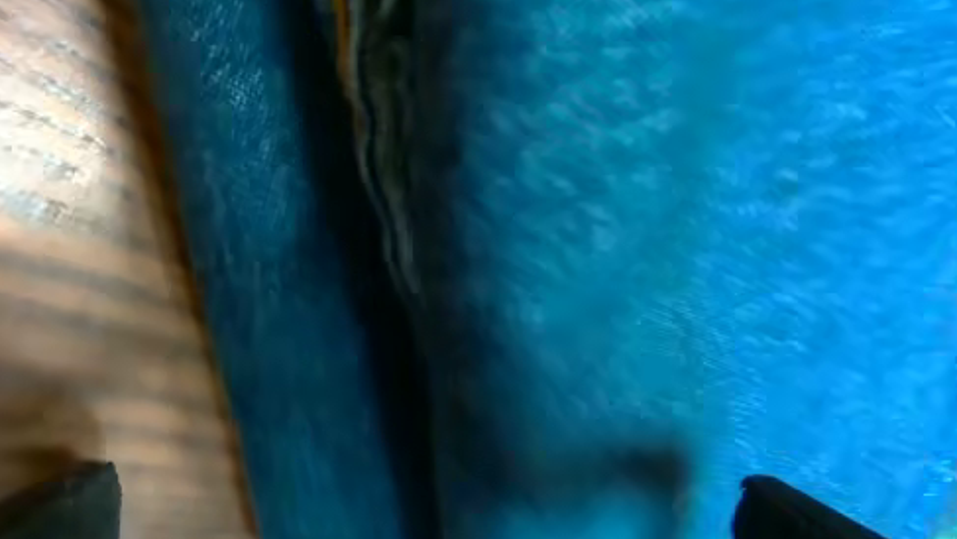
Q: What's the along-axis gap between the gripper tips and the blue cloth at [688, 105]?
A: 11 millimetres
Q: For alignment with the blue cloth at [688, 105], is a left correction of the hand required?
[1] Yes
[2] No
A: 2
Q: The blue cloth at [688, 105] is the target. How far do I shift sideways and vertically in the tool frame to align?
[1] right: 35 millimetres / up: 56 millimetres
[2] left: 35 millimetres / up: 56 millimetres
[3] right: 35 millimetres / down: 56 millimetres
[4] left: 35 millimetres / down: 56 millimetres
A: 1
